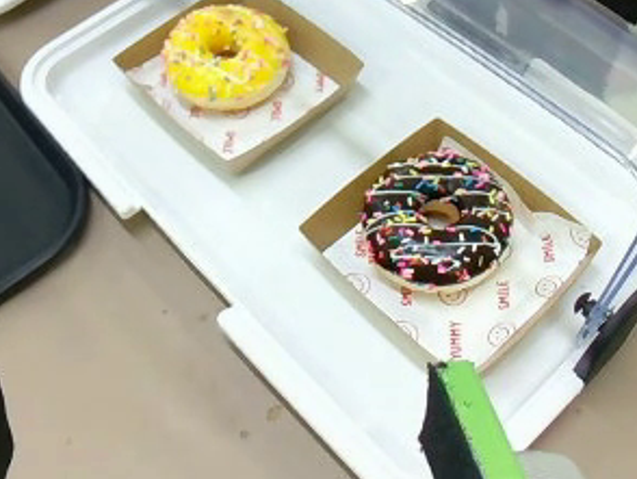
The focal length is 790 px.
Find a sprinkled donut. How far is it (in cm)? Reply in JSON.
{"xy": [440, 185], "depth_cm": 46.8}
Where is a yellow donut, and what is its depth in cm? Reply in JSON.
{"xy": [228, 53], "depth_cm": 57.5}
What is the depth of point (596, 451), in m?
0.402
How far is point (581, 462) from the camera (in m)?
0.400
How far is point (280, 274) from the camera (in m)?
0.486
